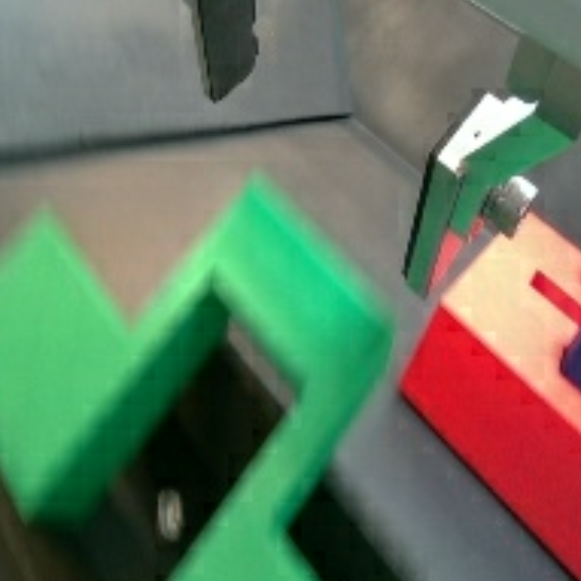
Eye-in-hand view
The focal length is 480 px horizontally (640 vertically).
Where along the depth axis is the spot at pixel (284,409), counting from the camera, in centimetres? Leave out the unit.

16.8

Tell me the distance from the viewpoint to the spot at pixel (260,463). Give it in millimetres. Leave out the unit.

129

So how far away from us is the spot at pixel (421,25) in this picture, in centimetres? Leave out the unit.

52.5

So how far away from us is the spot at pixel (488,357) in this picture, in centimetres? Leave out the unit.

24.4

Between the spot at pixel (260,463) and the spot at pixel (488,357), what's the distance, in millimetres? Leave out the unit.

159

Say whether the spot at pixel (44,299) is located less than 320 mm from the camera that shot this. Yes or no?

Yes

